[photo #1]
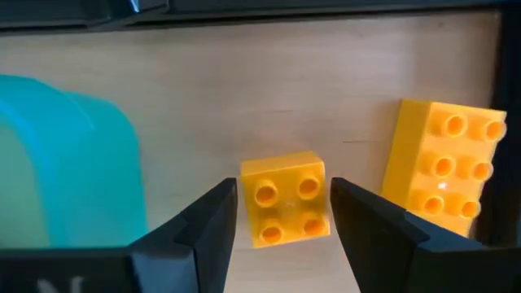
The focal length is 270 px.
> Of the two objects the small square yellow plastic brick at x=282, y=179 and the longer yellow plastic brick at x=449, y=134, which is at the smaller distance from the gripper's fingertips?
small square yellow plastic brick
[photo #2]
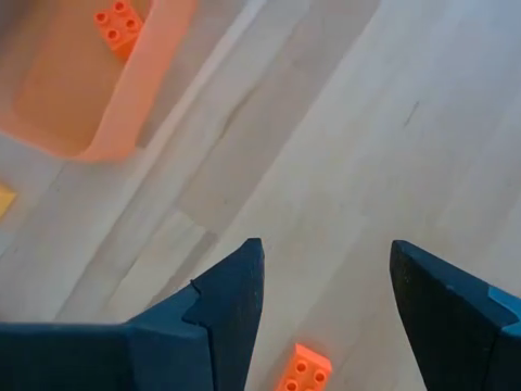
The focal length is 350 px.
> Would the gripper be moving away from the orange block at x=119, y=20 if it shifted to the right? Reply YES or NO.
YES.
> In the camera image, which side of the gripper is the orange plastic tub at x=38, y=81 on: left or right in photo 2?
left
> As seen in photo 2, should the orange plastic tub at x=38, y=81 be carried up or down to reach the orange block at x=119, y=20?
up
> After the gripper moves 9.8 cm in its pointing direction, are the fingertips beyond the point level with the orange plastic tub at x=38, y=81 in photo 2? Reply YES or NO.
NO.
